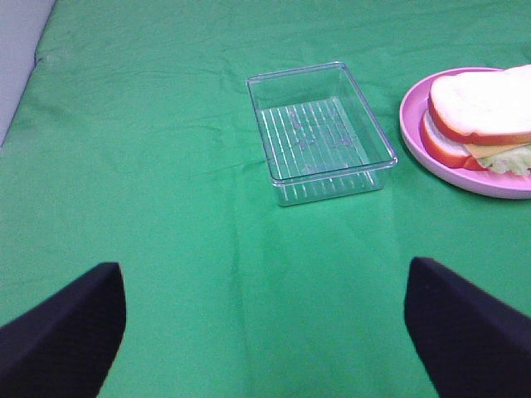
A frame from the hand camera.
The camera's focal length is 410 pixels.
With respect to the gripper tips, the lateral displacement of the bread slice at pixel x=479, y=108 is 240 mm right.
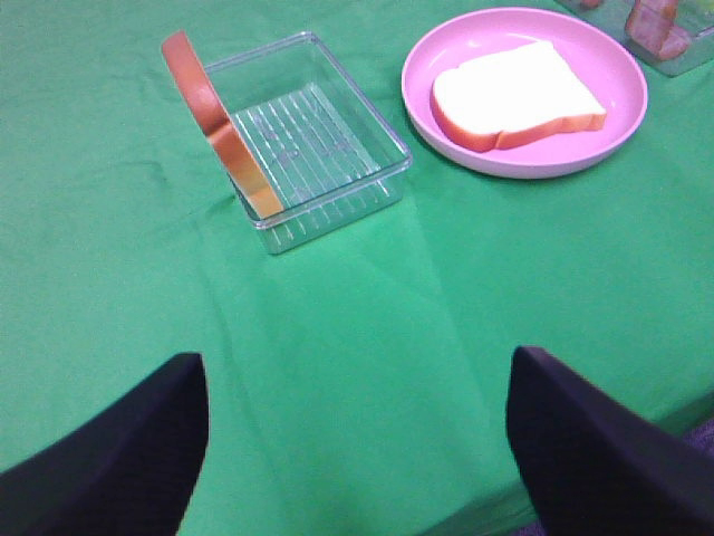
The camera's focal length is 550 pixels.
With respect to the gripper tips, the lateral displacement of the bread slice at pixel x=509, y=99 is 140 mm right.
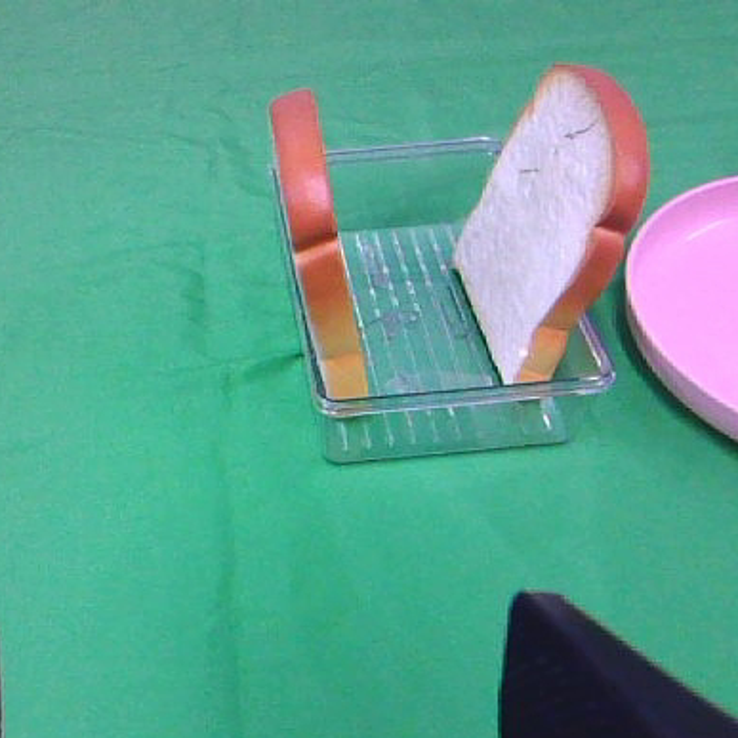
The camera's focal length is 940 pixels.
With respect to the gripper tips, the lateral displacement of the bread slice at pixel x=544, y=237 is 141 mm right.
